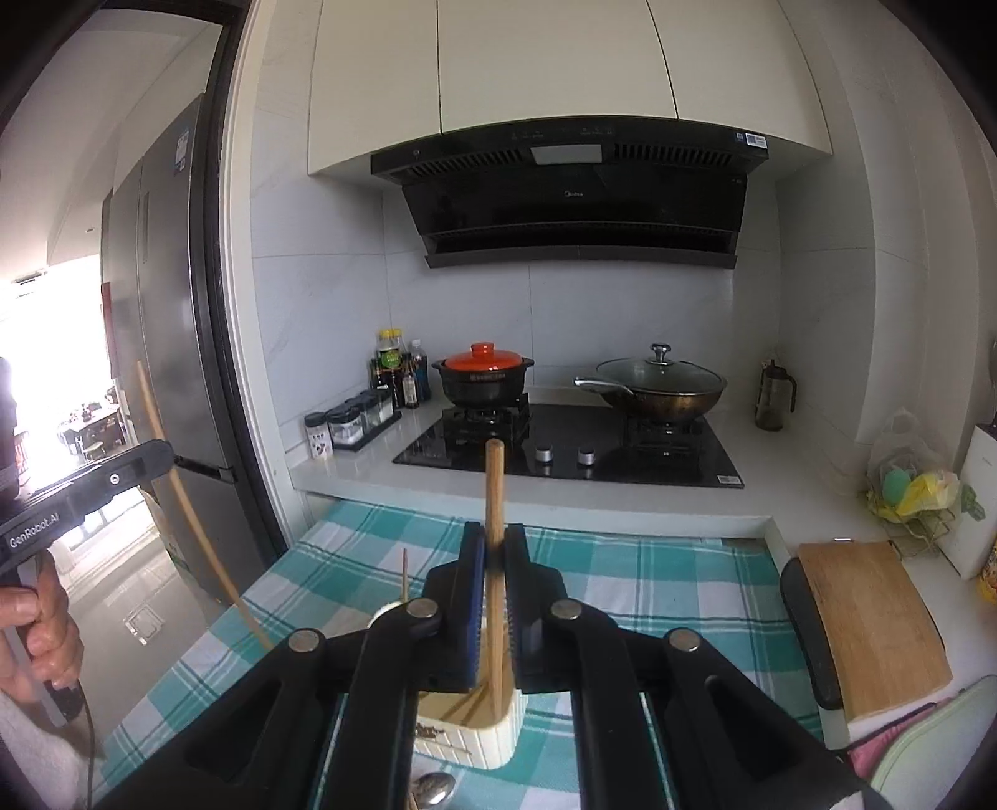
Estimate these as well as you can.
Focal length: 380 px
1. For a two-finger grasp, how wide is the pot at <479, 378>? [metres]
approximately 0.216 m
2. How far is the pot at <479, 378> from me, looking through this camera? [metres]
approximately 0.862 m
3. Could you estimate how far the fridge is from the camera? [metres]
approximately 0.764 m
